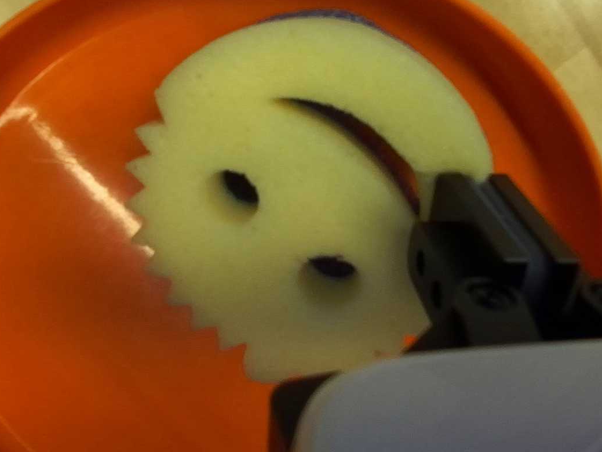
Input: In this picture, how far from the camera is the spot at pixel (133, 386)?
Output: 24 centimeters
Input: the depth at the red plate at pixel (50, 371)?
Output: 23 centimeters
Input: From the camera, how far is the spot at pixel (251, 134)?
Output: 16 centimeters
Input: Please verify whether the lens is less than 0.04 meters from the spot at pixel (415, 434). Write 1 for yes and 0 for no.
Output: 0
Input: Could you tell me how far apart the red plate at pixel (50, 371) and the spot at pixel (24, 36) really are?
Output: 13 centimeters
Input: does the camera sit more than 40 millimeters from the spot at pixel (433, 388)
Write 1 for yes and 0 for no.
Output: 1
